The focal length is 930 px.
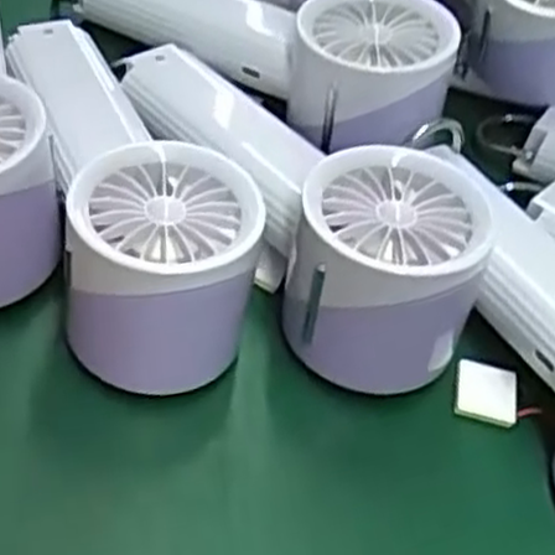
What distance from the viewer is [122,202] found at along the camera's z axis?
0.294m

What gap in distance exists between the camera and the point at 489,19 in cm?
37.9

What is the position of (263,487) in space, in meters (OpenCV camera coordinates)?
(-0.005, 0.070, 0.318)

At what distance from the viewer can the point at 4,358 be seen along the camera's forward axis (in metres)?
0.315

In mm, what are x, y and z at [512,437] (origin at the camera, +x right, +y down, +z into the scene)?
(80, 55, 337)

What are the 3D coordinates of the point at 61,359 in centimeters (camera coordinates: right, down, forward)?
(-7.5, 2.9, 31.9)

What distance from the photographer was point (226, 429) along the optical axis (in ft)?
1.049

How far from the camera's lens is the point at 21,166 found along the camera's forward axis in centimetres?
28.0

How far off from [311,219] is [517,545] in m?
0.125

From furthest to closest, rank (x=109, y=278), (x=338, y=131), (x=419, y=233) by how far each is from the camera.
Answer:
(x=338, y=131) > (x=419, y=233) > (x=109, y=278)

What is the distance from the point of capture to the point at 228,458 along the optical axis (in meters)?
0.316

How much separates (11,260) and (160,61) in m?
0.119

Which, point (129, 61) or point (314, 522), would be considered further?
point (129, 61)

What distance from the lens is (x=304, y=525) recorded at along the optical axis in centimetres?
31.5

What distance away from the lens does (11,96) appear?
0.999ft

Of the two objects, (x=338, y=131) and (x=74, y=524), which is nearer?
(x=74, y=524)

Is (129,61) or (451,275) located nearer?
(451,275)

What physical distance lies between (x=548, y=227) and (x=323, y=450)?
0.129m

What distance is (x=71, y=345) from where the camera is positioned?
12.27 inches

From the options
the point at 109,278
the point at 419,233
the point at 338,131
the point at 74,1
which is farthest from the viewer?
the point at 74,1

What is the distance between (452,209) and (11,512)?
175mm

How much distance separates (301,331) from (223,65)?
0.132 metres

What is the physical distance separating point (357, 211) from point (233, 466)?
9.5 cm
